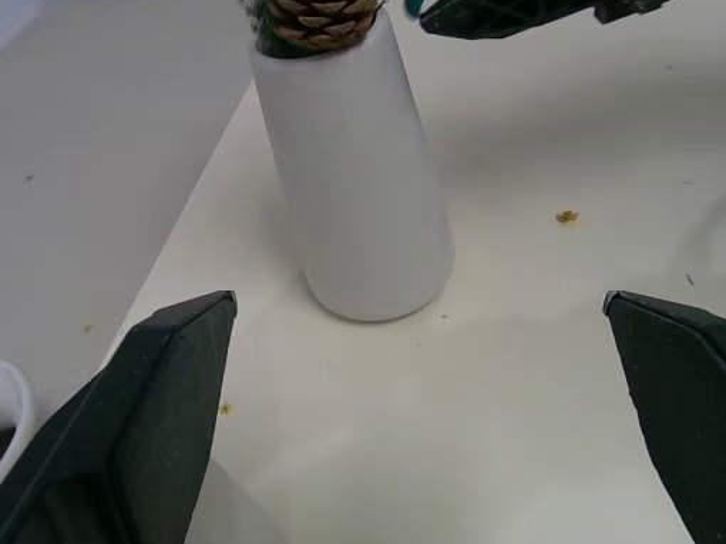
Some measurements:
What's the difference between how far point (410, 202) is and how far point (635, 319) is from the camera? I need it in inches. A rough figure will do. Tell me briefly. I'd say 6 inches.
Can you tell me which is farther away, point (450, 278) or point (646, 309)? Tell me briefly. The more distant is point (450, 278).
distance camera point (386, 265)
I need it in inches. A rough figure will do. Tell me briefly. Looks like 10 inches.
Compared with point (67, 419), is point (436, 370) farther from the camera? Yes
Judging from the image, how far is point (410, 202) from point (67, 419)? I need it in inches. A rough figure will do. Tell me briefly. About 8 inches.
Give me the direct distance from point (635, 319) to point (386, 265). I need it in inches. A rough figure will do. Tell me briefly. I get 7 inches.
